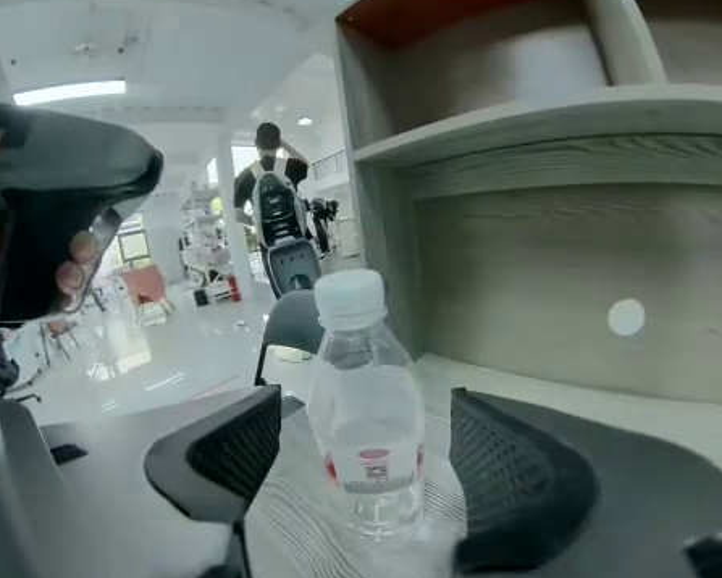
In camera coordinates, the bottle at <367, 406> has a depth of 0.110 metres.
In camera coordinates, the surface at <498, 305> has a depth of 0.340 metres.
In camera coordinates, the surface at <538, 296> has a depth of 0.295 metres.
In camera coordinates, the surface at <236, 78> has a depth of 2.146 metres.
